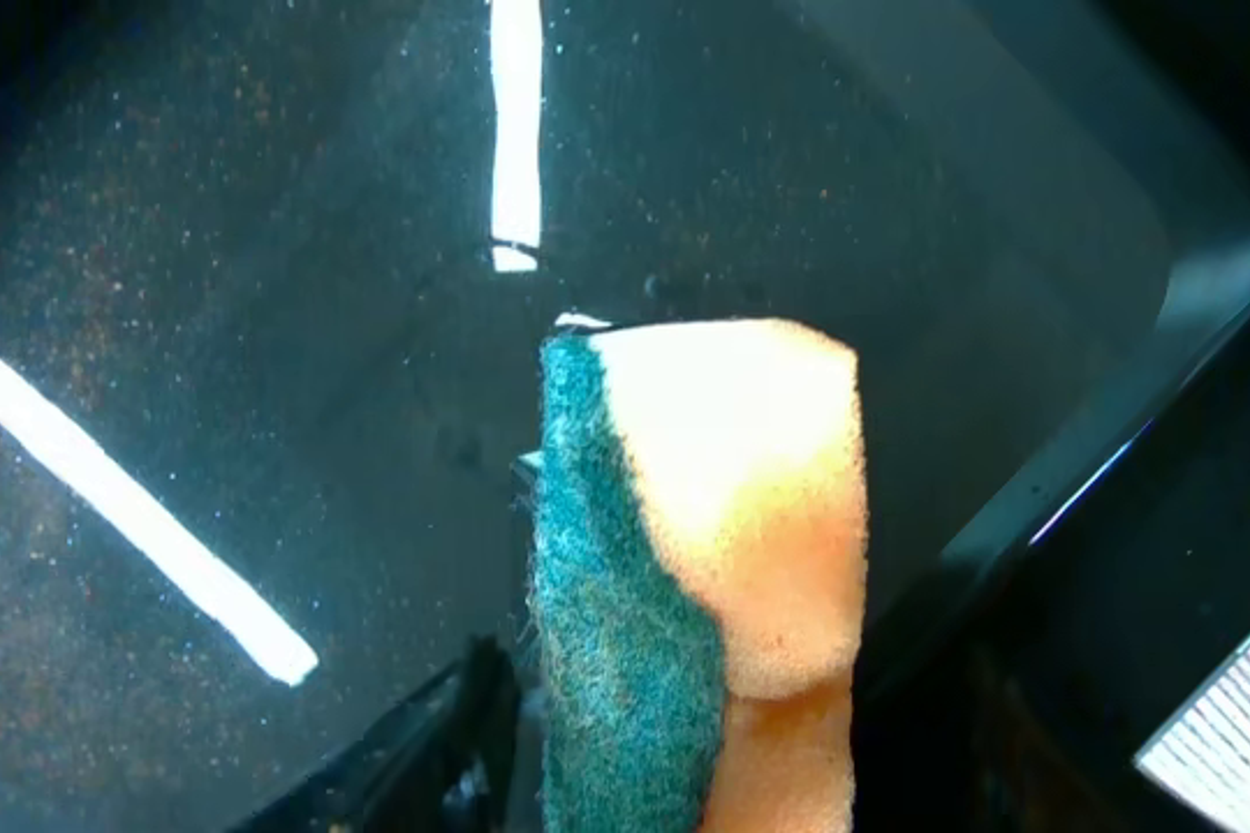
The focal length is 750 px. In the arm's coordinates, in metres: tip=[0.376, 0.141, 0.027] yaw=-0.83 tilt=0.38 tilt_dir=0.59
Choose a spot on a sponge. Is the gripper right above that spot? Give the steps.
Sponge: at (734, 510)
Going straight down, the gripper lands at: (727, 684)
Offset right in the image ≈ 0.000 m
Offset up in the image ≈ 0.025 m
Image right, in the arm's axes = (cos(yaw), sin(yaw)) = (cos(-0.83), sin(-0.83)) = (0.675, -0.738)
Image up, in the arm's axes = (-sin(yaw), cos(yaw)) = (0.738, 0.675)
Move = offset right × image right + offset up × image up = 0.000 × (0.675, -0.738) + 0.025 × (0.738, 0.675) = (0.018, 0.017) m
Goal = tip + move = (0.376, 0.141) + (0.018, 0.017) = (0.394, 0.158) m
Distance to move = √(0.018² + 0.017²) = 0.025 m
Lined up (within 0.02 m)? 0.025 ≥ 0.02, so no
